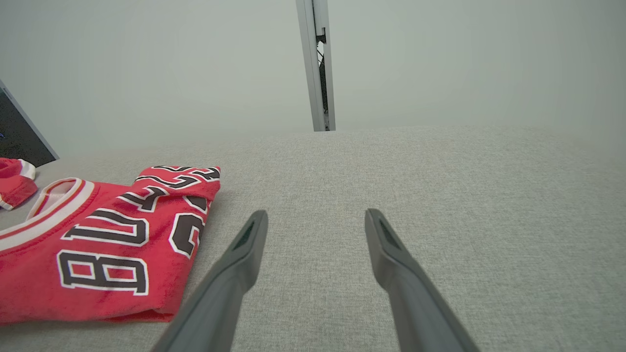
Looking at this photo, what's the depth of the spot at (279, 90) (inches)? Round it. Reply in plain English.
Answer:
In camera coordinates, the spot at (279, 90) has a depth of 26 in.
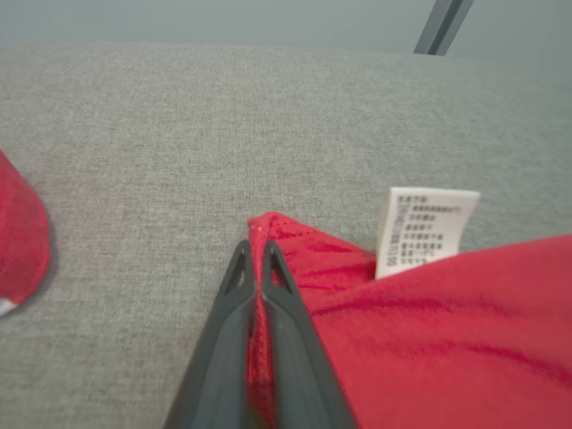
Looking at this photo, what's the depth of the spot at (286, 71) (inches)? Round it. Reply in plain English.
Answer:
In camera coordinates, the spot at (286, 71) has a depth of 8 in.
